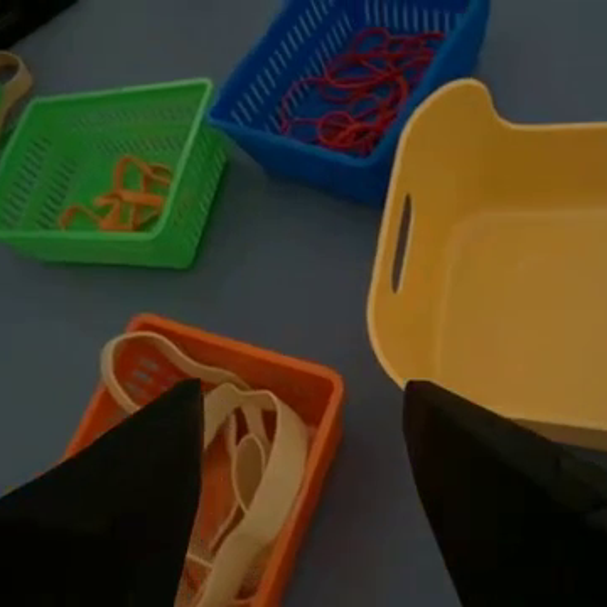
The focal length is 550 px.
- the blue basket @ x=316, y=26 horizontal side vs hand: right
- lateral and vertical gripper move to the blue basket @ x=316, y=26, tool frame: 1 in right / 4 in up
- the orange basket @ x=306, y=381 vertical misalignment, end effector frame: 2 in down
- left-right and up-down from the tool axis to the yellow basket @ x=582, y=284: 5 in right / 1 in down
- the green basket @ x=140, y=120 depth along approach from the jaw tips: 11 in
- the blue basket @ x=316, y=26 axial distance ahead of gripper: 12 in
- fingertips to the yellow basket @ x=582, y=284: 8 in
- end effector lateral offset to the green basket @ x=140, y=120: 4 in left
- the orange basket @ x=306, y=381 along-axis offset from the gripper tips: 4 in
